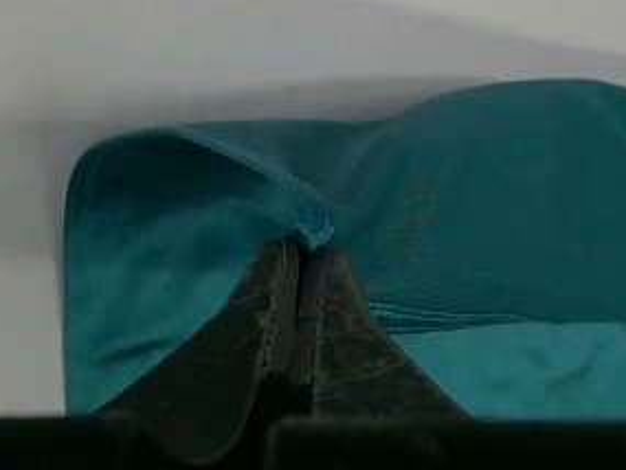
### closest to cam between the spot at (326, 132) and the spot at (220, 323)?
The spot at (220, 323)

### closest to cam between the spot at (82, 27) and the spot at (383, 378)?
The spot at (383, 378)

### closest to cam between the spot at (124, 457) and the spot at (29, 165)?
The spot at (124, 457)

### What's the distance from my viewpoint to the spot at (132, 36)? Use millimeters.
291 mm

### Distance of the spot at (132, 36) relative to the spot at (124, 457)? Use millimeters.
268 mm

